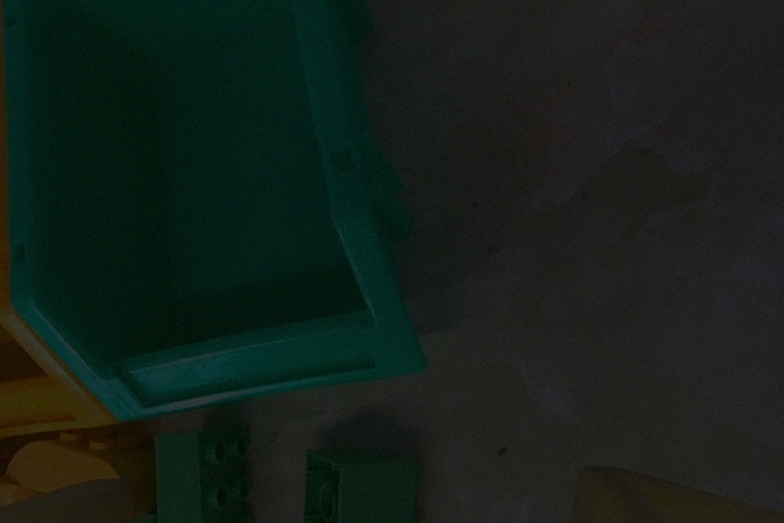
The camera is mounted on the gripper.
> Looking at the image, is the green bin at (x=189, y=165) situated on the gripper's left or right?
Left.
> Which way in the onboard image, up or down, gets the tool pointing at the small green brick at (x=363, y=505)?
Down.
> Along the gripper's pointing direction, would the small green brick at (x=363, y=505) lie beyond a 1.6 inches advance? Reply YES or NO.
YES.
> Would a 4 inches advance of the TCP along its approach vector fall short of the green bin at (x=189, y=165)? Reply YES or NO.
YES.
